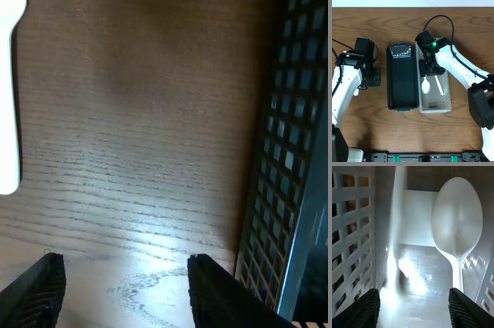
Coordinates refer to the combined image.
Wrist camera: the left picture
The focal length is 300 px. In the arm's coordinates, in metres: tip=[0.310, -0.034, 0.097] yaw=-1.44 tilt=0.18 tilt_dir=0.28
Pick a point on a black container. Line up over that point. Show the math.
Black container: at (322, 183)
Where the gripper would land: (125, 170)
Gap right in the picture ≈ 0.076 m
Gap up in the picture ≈ 0.022 m, ignoring height (the point only appears below the landing spot because of the viewpoint)
Picture right, in the arm's axes = (cos(yaw), sin(yaw)) = (cos(-1.44), sin(-1.44)) = (0.130, -0.991)
Picture up, in the arm's axes = (-sin(yaw), cos(yaw)) = (0.991, 0.130)
Move = gap right × picture right + gap up × picture up = 0.076 × (0.130, -0.991) + 0.022 × (0.991, 0.130) = (0.032, -0.072) m
Target = tip + move = (0.310, -0.034) + (0.032, -0.072) = (0.342, -0.106) m
Distance to move = √(0.032² + (-0.072)²) = 0.079 m
Already lined up (within 0.02 m)? 0.079 ≥ 0.02, so no
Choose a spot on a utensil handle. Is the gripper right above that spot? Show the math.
Utensil handle: at (2, 101)
Where the gripper would land: (125, 170)
Gap right in the picture ≈ -0.078 m
Gap up in the picture ≈ 0.046 m
Picture right, in the arm's axes = (cos(yaw), sin(yaw)) = (cos(-1.44), sin(-1.44)) = (0.130, -0.991)
Picture up, in the arm's axes = (-sin(yaw), cos(yaw)) = (0.991, 0.130)
Move = gap right × picture right + gap up × picture up = -0.078 × (0.130, -0.991) + 0.046 × (0.991, 0.130) = (0.035, 0.083) m
Target = tip + move = (0.310, -0.034) + (0.035, 0.083) = (0.345, 0.049) m
Distance to move = √(0.035² + 0.083²) = 0.090 m
Lined up (within 0.02 m)? 0.090 ≥ 0.02, so no
